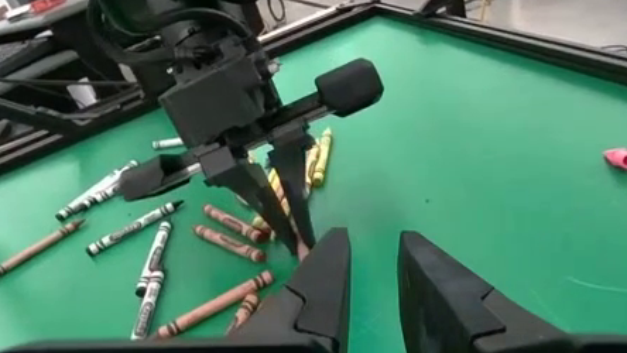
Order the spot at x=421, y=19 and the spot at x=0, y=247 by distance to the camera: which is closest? The spot at x=0, y=247.
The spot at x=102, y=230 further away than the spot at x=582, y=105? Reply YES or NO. YES.
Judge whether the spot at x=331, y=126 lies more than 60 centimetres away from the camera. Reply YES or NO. NO.
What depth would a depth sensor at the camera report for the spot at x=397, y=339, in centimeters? 25.4 centimetres.
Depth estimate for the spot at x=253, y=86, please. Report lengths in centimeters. 26.3 centimetres.
